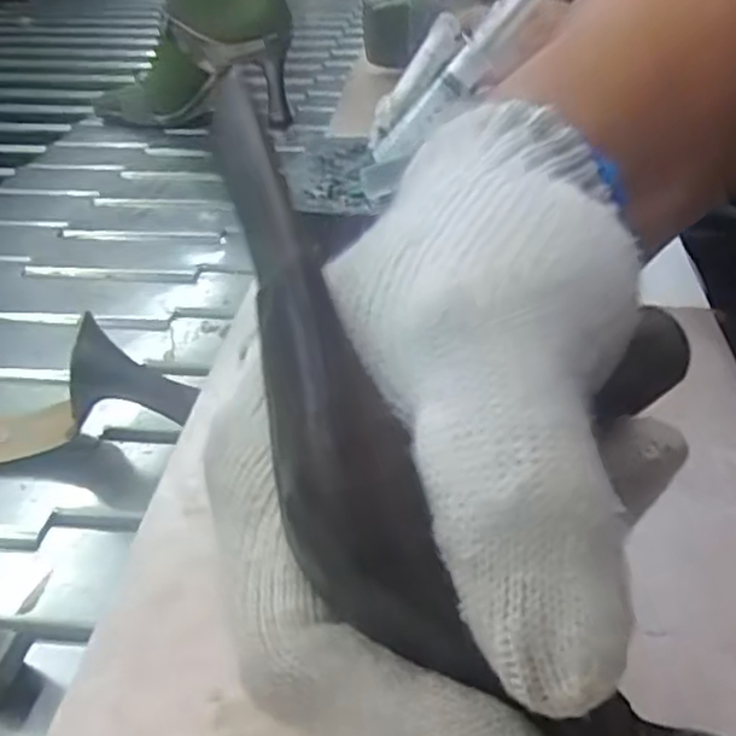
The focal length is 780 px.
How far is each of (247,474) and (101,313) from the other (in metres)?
0.412

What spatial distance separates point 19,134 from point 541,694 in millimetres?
893

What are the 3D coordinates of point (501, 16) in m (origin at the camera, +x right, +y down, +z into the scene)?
(0.071, -0.183, 0.433)

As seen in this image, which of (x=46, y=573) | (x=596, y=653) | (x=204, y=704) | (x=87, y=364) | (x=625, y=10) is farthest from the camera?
(x=87, y=364)

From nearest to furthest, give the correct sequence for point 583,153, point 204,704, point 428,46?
point 583,153, point 204,704, point 428,46

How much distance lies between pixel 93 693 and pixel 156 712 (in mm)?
21

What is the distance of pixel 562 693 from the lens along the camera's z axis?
11.1 centimetres

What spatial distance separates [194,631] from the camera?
24.2 centimetres

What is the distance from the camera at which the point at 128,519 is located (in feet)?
1.216

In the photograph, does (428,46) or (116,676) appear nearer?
(116,676)

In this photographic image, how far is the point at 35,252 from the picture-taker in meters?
0.621

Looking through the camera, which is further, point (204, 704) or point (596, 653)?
point (204, 704)

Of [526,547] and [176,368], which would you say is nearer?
[526,547]

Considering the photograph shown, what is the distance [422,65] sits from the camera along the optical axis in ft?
1.728

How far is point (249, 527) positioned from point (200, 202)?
60.0 centimetres

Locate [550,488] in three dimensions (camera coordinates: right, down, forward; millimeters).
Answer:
(27, 18, 114)

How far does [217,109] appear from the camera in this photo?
0.853 metres

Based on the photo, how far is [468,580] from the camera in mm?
117

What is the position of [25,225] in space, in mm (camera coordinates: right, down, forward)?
(-272, -111, 655)

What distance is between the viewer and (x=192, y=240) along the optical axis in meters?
0.638

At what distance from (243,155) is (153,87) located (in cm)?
14.0

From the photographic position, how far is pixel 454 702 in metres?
0.124

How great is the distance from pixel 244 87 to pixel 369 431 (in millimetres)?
782
